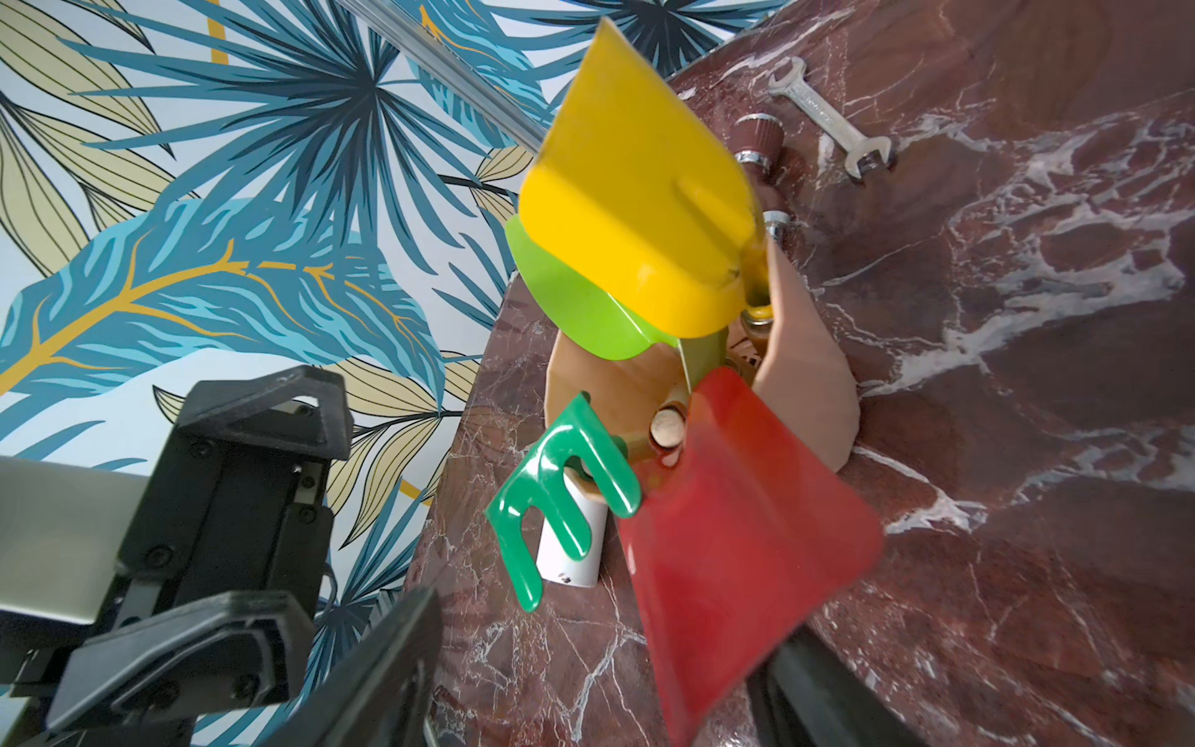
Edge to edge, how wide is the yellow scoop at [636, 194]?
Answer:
The yellow scoop at [636, 194]: about 8.2cm.
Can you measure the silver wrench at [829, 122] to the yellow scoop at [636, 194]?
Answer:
They're about 26.2cm apart.
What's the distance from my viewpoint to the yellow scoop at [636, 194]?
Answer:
Looks like 11.9cm.
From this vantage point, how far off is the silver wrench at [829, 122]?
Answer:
The depth is 29.5cm.
